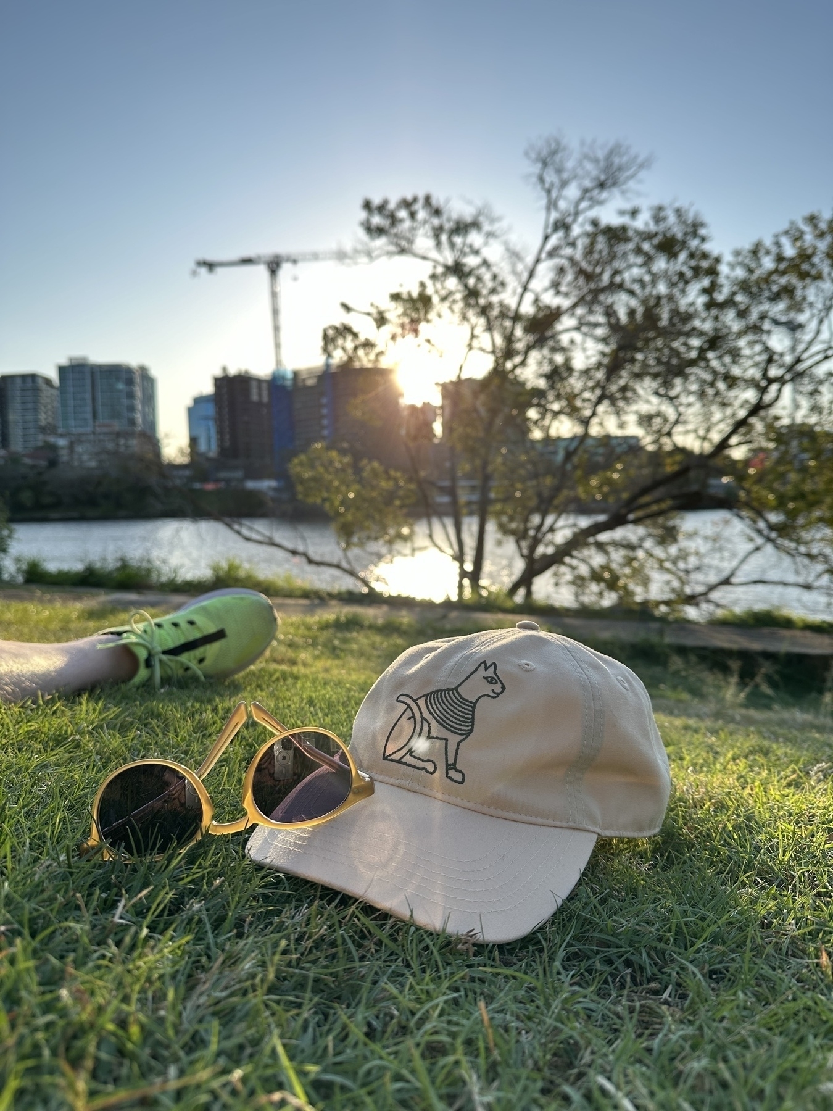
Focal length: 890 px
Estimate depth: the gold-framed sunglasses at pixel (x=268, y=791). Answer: 18 in
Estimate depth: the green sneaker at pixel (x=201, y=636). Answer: 36 in
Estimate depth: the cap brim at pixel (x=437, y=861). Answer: 16 in
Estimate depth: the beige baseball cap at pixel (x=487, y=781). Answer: 17 in
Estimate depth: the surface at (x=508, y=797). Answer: 17 in
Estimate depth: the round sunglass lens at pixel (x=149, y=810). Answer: 18 in
